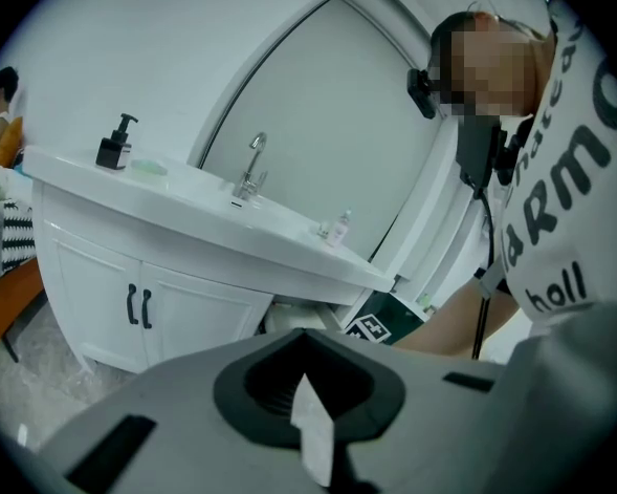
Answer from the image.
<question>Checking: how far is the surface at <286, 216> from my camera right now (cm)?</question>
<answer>74.3</answer>
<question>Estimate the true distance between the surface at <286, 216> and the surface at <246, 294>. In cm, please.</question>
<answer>48.5</answer>
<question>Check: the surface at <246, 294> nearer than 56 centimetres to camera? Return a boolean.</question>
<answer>True</answer>
